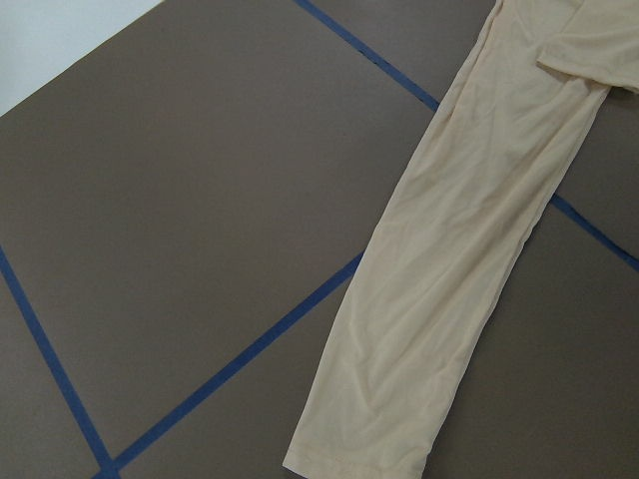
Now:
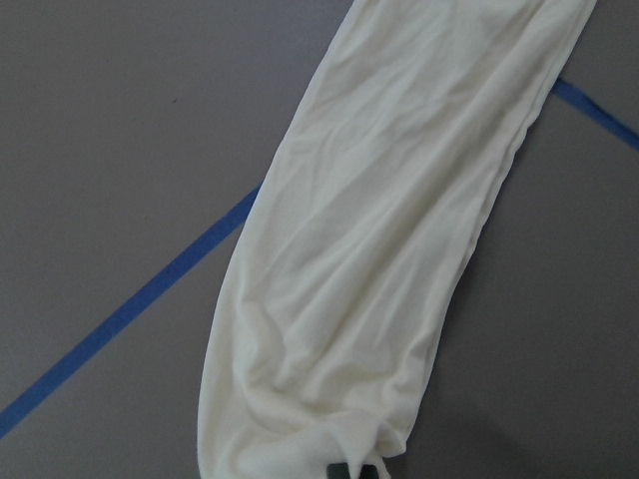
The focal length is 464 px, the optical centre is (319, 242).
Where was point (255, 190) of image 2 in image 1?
[360, 254]
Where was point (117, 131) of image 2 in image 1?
[271, 209]
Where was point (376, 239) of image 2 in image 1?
[436, 290]
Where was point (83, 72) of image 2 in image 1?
[247, 168]
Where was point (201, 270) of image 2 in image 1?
[327, 301]
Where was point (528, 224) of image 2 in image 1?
[529, 286]
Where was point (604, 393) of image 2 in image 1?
[568, 389]
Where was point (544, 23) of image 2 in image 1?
[546, 159]
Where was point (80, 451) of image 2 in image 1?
[256, 404]
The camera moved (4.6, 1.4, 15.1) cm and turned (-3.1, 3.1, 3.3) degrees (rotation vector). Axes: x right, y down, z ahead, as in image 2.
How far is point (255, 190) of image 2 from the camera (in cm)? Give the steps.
Same point in image 1: (360, 254)
Lens distortion: small
Corrected for the turn = (360, 254) rotated by (3.1, -3.1, -3.3) degrees = (335, 227)
Parallax in x = 335 - 255 = 80 px
Pixels from centre = 335 - 319 = 16 px
Depth = (focal length × move right - pixels from centre × move ahead) / parallax = (464 × 4.6 - 16 × 15.1) / 80 = (2134.4 - 241.6) / 80 = 1892.8 / 80 = 23.7 cm
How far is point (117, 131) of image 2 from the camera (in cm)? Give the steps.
Same point in image 1: (271, 209)
Lens distortion: small
Corrected for the turn = (271, 209) rotated by (3.1, -3.1, -3.3) degrees = (243, 187)
Parallax in x = 243 - 117 = 126 px
Pixels from centre = 243 - 319 = -76 px
Depth = (focal length × move right - pixels from centre × move ahead) / parallax = (464 × 4.6 - (-76) × 15.1) / 126 = (2134.4 - (-1147.6)) / 126 = 3282 / 126 = 26.0 cm
